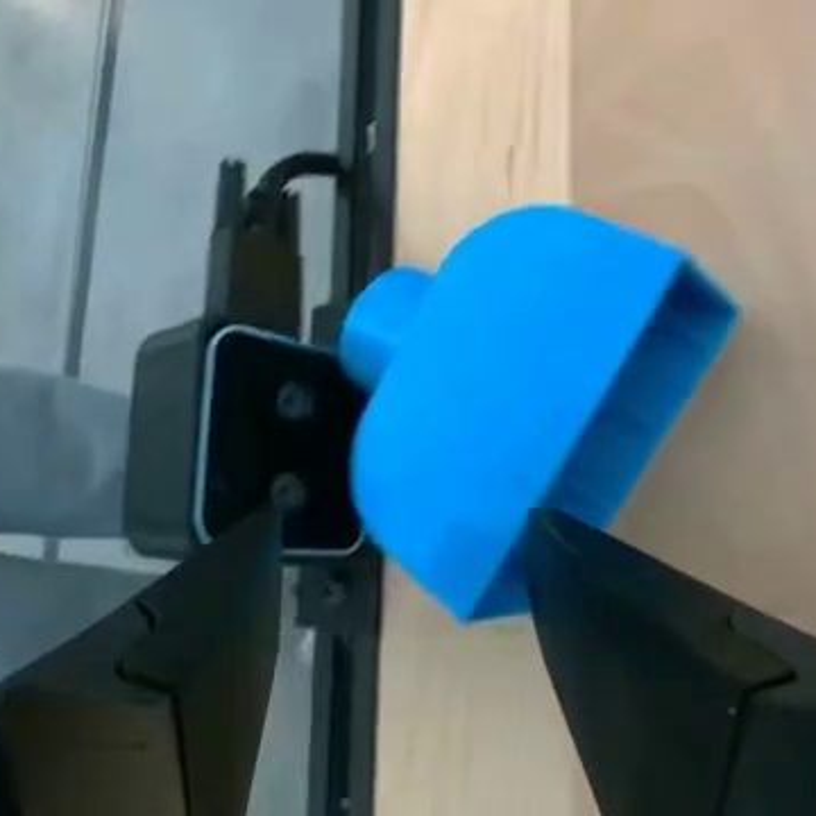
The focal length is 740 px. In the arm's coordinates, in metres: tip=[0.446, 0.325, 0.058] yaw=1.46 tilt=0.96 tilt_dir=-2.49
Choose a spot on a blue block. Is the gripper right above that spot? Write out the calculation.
Blue block: pixel (533, 354)
Spot straight below the gripper: (430, 542)
Gap right in the image ≈ 0.019 m
Gap up in the image ≈ 0.026 m
Image right, in the arm's axes = (cos(yaw), sin(yaw)) = (cos(1.46), sin(1.46)) = (0.111, 0.994)
Image up, in the arm's axes = (-sin(yaw), cos(yaw)) = (-0.994, 0.111)
Move = gap right · image right + gap up · image up = 0.019 · (0.111, 0.994) + 0.026 · (-0.994, 0.111) = (-0.024, 0.022) m
New position = tip + move = (0.446, 0.325) + (-0.024, 0.022) = (0.422, 0.347) m
Distance to move = √((-0.024)² + 0.022²) = 0.033 m
Lined up (within 0.02 m)? 0.033 ≥ 0.02, so no
